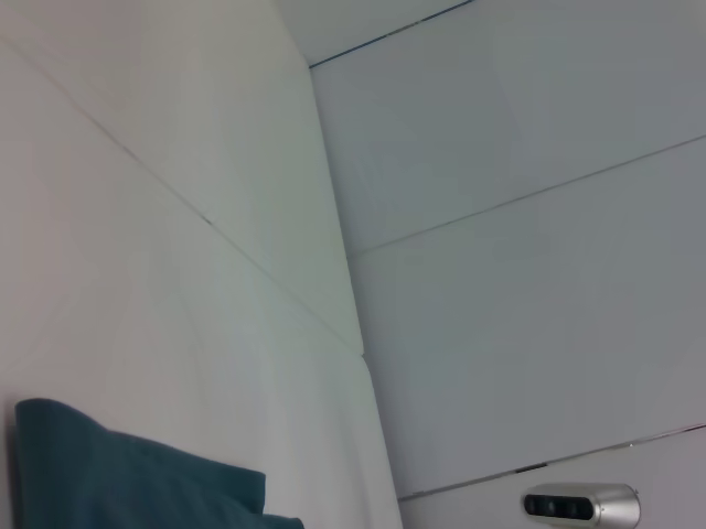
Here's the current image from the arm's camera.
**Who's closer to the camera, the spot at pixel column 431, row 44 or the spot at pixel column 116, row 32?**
spot at pixel column 116, row 32

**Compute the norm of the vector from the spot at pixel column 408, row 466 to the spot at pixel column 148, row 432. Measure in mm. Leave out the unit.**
598

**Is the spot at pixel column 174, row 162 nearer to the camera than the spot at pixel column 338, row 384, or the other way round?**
spot at pixel column 174, row 162

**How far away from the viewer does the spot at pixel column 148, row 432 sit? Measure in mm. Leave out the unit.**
402

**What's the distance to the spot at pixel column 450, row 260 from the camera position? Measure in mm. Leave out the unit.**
1025

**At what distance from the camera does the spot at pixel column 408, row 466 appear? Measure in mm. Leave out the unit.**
935

